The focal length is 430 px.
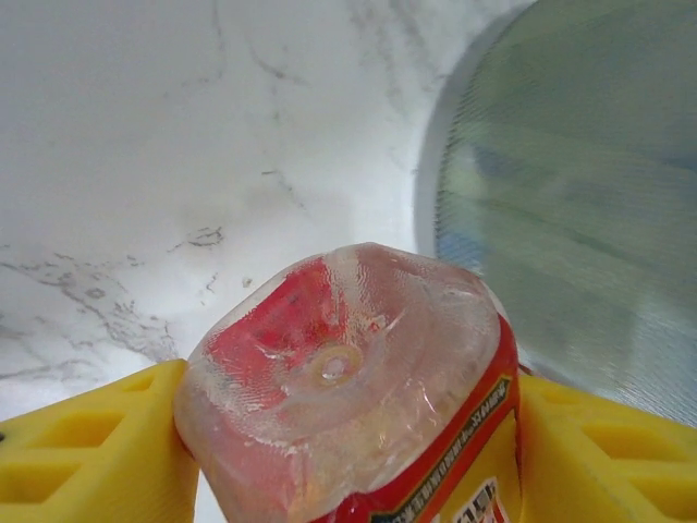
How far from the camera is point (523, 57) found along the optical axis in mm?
185

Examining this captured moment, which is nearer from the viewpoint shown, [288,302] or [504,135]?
[288,302]

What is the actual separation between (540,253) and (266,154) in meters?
0.12

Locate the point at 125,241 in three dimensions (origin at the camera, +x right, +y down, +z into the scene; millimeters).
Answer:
(-80, -7, 154)

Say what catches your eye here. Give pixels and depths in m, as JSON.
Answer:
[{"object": "red-labelled bottle", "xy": [349, 398], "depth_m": 0.071}]

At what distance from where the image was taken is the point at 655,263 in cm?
13.0

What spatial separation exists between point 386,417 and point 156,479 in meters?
0.04

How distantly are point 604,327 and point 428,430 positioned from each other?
4.59 inches

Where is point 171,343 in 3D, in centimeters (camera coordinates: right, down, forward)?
(-7.2, 3.4, 17.4)

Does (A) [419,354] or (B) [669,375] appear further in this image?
(B) [669,375]

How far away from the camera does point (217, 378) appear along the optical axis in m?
0.08

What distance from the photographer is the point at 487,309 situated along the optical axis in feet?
0.27

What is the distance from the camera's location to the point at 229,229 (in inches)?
6.86

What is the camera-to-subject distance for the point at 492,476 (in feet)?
0.25

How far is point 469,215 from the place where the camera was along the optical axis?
0.635ft

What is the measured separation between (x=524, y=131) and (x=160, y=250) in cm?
15.1

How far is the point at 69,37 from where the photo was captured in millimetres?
130

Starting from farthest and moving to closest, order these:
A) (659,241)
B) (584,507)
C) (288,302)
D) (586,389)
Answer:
(586,389) → (659,241) → (288,302) → (584,507)
